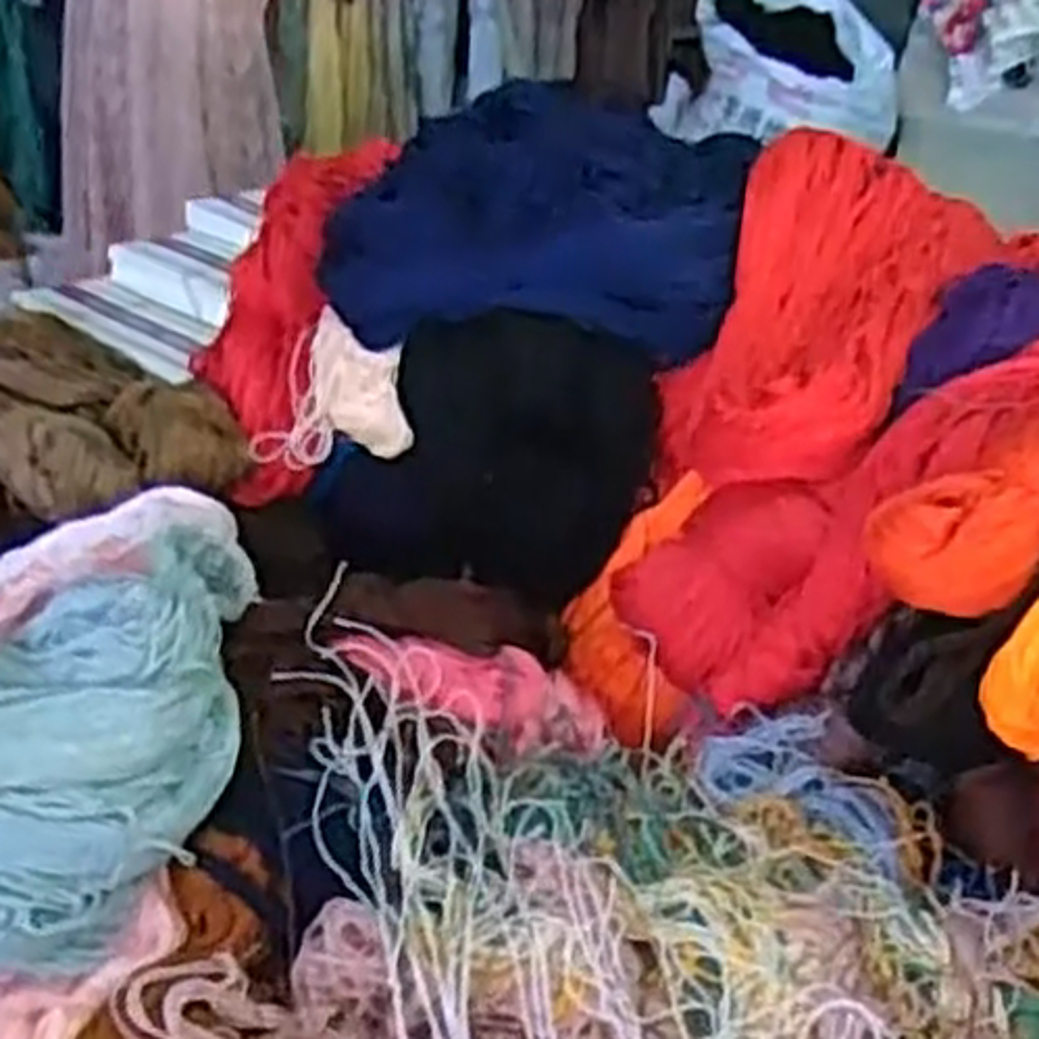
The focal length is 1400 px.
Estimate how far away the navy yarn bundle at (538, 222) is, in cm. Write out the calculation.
Endpoints: (328, 220), (737, 242)
True size ≈ 27.0 cm
Size in the image = √((737 - 328)² + (242 - 220)²) = 410 px
Depth = focal length × true size / size in the image = 1400 × 27.0 / 410 = 92.2 cm
